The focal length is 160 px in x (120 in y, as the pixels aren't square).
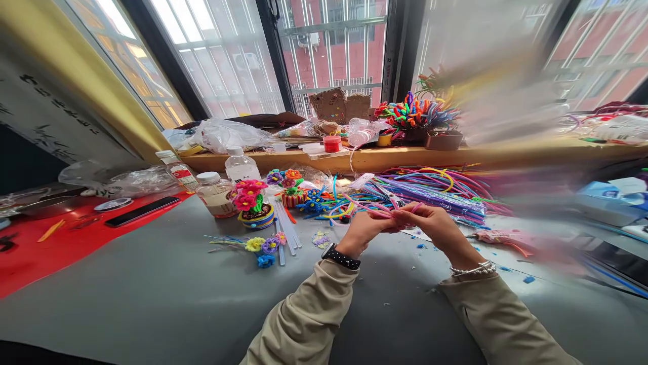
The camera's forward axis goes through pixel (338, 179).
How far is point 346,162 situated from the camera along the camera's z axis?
62.2 centimetres

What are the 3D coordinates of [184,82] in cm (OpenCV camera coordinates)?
(-99.4, -83.4, 103.5)

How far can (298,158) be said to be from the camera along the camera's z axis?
0.61m

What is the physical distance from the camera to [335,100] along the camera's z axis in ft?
3.34

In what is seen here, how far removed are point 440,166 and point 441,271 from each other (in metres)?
0.42

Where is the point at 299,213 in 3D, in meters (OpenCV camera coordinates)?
(-0.104, 0.119, 0.430)

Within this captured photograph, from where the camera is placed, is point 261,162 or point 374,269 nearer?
point 374,269

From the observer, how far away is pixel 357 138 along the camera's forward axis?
551mm

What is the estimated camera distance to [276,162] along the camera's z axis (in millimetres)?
613

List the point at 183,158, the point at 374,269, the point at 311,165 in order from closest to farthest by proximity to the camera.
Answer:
the point at 374,269
the point at 311,165
the point at 183,158

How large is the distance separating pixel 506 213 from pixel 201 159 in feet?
3.50

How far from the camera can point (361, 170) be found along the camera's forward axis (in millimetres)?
623

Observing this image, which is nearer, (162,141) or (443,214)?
(443,214)

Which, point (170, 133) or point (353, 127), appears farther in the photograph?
point (170, 133)

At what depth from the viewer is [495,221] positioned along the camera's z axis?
0.39m

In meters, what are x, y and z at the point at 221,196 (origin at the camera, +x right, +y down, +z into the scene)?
(-0.270, 0.050, 0.370)

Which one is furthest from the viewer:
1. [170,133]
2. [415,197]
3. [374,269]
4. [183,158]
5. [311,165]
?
[170,133]

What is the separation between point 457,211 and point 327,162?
44.8 centimetres

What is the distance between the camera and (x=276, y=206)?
18.32 inches

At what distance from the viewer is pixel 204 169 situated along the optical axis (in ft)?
2.29

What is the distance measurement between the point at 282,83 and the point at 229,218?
3.479ft

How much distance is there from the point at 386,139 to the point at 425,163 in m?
0.18

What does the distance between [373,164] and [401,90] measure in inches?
29.04
